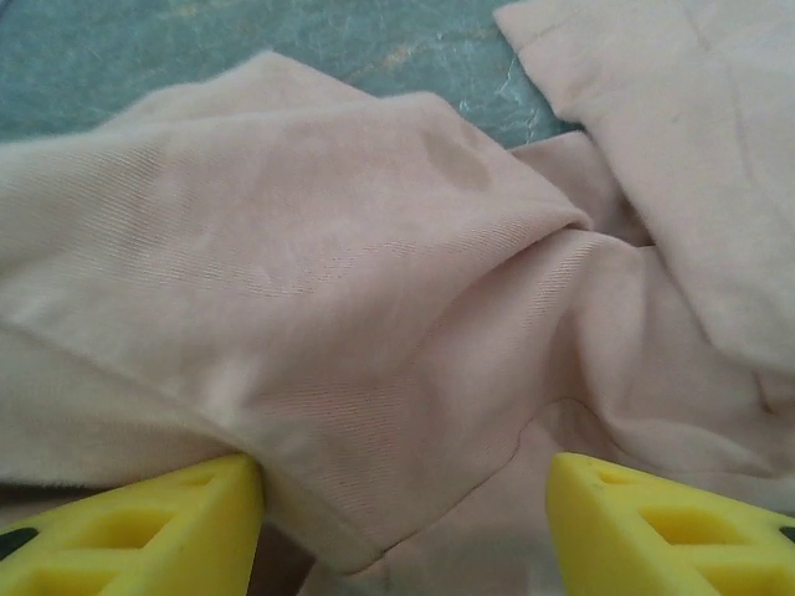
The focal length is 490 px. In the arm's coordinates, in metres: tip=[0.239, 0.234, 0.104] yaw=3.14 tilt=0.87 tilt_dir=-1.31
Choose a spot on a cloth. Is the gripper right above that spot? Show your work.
Cloth: pixel (498, 334)
Where the gripper would land: (478, 481)
Error right in the image ≈ 0.019 m
Error up in the image ≈ 0.030 m
Image right, in the arm's axes = (cos(yaw), sin(yaw)) = (cos(3.14), sin(3.14)) = (-1.000, 0.002)
Image up, in the arm's axes = (-sin(yaw), cos(yaw)) = (-0.002, -1.000)
Move = error right × image right + error up × image up = 0.019 × (-1.000, 0.002) + 0.030 × (-0.002, -1.000) = (-0.019, -0.030) m
Goal = tip + move = (0.239, 0.234) + (-0.019, -0.030) = (0.220, 0.204) m
Distance to move = √((-0.019)² + (-0.030)²) = 0.036 m
Lined up (within 0.02 m)? 0.036 ≥ 0.02, so no
